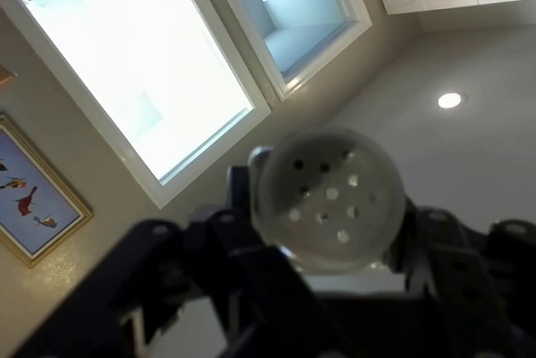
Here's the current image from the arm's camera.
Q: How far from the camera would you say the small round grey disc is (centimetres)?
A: 13.5
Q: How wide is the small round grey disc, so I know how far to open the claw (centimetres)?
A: 4.6
